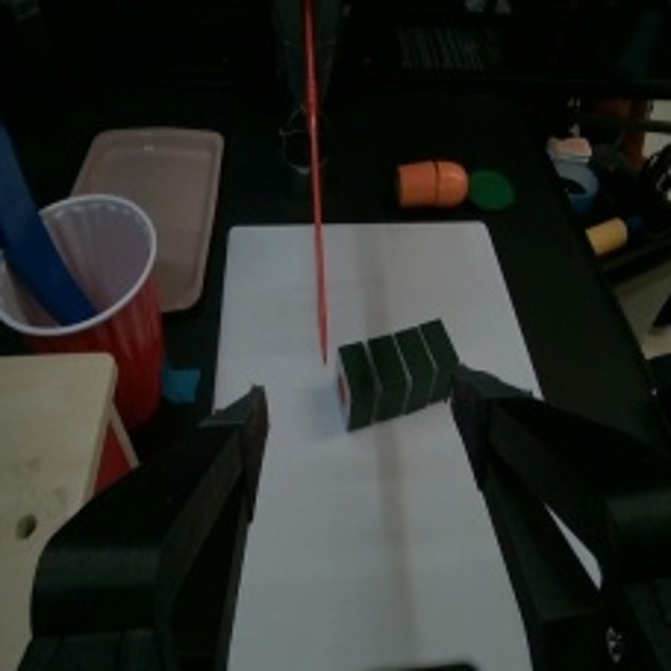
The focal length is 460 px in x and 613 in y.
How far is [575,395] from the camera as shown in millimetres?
408

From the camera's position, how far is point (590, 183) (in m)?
0.828

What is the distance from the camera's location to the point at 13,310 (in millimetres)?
305

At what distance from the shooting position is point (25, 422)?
0.824ft

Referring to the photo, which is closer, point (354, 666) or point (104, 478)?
point (104, 478)

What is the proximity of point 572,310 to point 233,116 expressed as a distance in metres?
0.468

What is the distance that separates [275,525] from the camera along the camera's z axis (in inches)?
13.53

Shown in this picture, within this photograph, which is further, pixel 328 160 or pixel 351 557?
pixel 328 160

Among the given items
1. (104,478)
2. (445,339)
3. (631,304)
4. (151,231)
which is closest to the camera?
(104,478)

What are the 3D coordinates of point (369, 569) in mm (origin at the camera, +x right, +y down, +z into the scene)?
(25, 127, 328)

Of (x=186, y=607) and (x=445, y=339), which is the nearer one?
(x=186, y=607)

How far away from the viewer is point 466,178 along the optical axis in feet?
1.750

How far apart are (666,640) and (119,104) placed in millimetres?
723

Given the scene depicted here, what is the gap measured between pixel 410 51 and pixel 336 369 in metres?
0.543

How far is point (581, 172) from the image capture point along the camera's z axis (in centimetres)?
84.5

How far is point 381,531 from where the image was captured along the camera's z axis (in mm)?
342

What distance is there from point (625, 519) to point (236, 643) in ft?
0.958

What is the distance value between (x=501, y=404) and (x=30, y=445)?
0.245 metres

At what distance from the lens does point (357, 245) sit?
0.499 m

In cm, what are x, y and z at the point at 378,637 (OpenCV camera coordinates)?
(2.9, 15.3, 30.6)

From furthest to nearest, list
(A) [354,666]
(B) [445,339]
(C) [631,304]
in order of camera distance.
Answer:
1. (C) [631,304]
2. (B) [445,339]
3. (A) [354,666]

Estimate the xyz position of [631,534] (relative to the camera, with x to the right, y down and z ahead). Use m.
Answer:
(0.045, 0.023, 0.068)

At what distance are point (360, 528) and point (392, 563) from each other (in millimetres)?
30
